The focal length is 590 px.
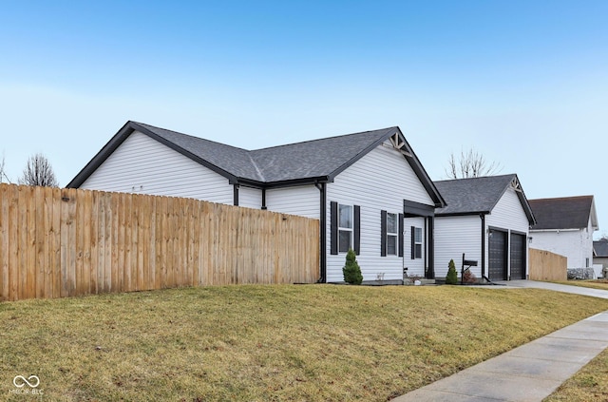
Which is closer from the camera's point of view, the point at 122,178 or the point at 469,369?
the point at 469,369

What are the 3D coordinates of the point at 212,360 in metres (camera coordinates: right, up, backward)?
(-1.16, -2.01, -7.41)

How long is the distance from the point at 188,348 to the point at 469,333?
247 inches

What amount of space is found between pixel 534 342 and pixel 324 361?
5.96m

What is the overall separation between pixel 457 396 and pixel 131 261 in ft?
21.9

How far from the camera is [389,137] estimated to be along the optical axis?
71.9 feet

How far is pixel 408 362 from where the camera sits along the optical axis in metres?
8.99

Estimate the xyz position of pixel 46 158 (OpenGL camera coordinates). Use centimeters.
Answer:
(-2044, 339, -4659)

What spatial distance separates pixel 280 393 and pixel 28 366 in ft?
9.12

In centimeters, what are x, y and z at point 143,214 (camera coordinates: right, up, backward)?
(-320, -27, -1174)

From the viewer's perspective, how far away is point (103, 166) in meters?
22.6

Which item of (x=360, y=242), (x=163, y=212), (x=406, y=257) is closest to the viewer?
(x=163, y=212)

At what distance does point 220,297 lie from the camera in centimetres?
1096

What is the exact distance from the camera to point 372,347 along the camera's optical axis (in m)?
9.40

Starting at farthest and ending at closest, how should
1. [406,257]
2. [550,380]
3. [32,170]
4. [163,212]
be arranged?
[32,170] → [406,257] → [163,212] → [550,380]

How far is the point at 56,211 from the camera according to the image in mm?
10148

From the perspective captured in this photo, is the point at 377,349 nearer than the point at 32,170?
Yes

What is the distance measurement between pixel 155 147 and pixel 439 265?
16.3 m

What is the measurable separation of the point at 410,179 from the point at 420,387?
654 inches

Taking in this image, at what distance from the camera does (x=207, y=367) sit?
7.17 meters

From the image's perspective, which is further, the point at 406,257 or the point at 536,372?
the point at 406,257

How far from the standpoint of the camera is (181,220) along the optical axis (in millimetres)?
12539

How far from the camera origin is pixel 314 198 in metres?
18.6
